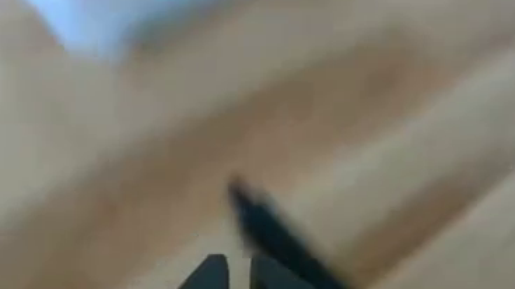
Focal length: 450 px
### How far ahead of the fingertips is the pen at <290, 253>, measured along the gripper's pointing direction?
33 millimeters.

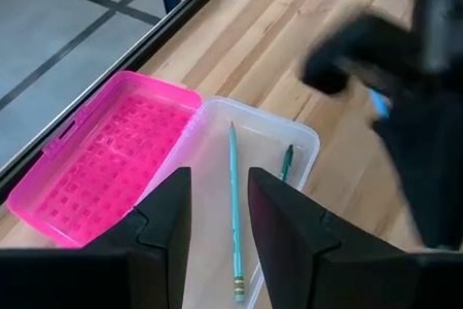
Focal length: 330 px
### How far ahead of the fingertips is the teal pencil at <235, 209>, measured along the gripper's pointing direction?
194 millimeters.

